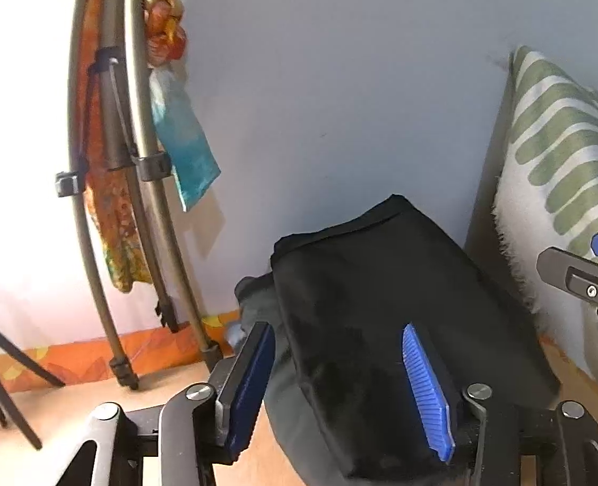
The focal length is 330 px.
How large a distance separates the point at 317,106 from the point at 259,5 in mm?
126

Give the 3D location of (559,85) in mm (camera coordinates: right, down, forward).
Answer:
(373, -238, 325)

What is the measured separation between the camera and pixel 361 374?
204mm

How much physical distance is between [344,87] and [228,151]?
0.139 meters

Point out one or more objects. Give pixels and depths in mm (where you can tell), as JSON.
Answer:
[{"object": "pants", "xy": [395, 343]}, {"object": "striped pillow", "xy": [574, 190], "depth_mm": 329}]

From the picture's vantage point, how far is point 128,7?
0.524ft

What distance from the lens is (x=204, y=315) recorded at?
41.7cm

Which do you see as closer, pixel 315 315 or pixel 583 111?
pixel 315 315

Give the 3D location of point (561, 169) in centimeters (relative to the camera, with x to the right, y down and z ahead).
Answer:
(36.3, -10.7, 34.1)

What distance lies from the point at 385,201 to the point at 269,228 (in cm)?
13.6

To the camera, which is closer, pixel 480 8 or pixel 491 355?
pixel 491 355

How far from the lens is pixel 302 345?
233 mm

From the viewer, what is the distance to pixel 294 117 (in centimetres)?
32.4

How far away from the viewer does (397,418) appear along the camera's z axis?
0.567ft

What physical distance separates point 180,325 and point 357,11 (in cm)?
42.6

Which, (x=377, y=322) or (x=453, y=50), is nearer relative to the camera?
(x=377, y=322)

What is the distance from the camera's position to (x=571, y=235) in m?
0.341

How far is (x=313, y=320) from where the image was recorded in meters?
0.248
